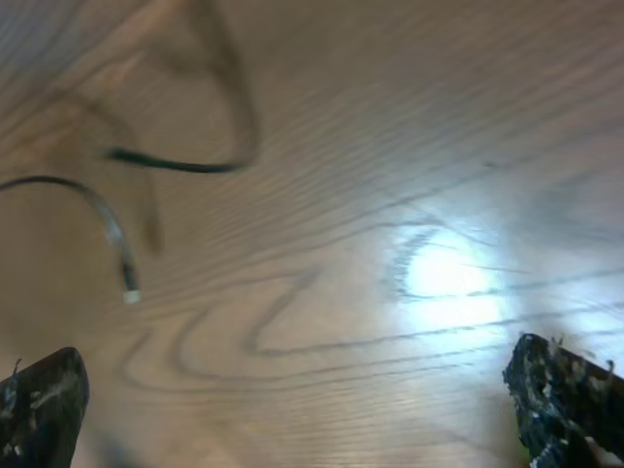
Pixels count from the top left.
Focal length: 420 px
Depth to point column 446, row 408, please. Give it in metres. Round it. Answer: 0.30 metres
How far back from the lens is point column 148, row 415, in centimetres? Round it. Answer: 46 centimetres
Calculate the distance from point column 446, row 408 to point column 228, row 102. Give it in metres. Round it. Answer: 0.25 metres
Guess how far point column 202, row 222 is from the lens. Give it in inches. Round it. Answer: 12 inches
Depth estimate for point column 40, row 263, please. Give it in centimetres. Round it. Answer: 41 centimetres
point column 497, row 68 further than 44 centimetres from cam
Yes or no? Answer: No
